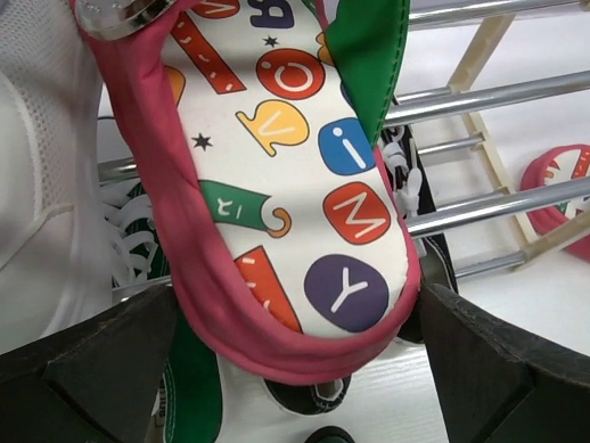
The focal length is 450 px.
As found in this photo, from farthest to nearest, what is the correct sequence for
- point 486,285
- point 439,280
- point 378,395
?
point 486,285, point 378,395, point 439,280

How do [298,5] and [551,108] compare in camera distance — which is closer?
[298,5]

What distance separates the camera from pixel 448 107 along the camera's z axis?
21.9cm

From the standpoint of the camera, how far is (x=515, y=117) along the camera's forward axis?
450mm

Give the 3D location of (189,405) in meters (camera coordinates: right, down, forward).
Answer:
(-0.062, 0.109, 0.260)

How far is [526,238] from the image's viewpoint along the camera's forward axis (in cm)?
36.6

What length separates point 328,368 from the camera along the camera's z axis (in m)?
0.14

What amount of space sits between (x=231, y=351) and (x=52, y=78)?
0.11 meters

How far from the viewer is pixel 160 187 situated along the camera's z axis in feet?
0.50

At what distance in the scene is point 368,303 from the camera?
0.14 m

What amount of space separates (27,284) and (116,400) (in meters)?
0.04

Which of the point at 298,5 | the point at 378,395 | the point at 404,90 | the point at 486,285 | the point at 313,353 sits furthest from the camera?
the point at 404,90

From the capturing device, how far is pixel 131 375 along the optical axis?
0.11 meters

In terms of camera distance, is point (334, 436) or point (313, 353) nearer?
point (313, 353)

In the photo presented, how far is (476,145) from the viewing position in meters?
0.41

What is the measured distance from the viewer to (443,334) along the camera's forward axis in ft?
0.39

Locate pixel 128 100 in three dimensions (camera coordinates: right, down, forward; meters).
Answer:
(-0.055, -0.040, 0.151)

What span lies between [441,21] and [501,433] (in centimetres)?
22.3

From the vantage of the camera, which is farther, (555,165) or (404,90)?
(404,90)

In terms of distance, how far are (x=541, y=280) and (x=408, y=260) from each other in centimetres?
30.8

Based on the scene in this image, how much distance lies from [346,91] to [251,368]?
0.343 ft

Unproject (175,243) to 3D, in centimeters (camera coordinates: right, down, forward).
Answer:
(-3.9, 0.7, 14.9)

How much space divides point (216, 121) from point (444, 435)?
30.4 centimetres
